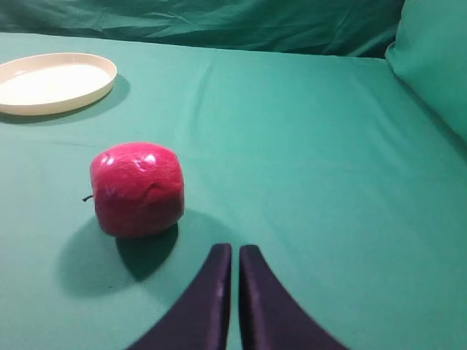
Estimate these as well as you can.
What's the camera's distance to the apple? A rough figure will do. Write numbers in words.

Twenty-six centimetres

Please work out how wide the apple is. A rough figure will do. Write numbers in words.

Seven centimetres

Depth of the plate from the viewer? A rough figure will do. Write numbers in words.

Fifty-three centimetres

